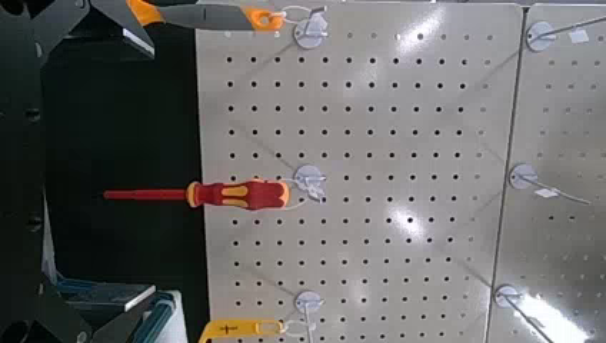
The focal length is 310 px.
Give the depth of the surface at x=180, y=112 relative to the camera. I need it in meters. 0.389 meters
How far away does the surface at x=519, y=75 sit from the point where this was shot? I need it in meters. 0.387 meters
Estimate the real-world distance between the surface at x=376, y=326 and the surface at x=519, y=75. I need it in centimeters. 38.4 centimeters
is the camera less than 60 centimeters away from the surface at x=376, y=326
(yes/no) yes
